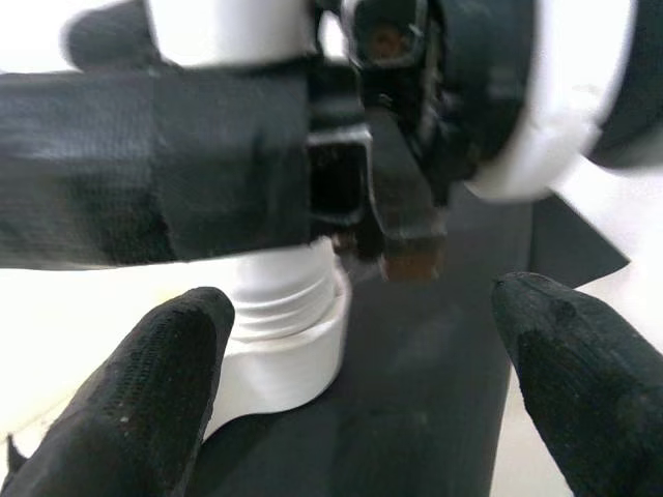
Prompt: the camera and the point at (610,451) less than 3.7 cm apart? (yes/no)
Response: no

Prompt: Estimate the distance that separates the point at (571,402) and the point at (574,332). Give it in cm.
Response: around 1.2 cm

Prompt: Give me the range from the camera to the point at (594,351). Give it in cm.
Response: around 6.8 cm

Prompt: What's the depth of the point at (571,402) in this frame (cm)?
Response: around 7.1 cm

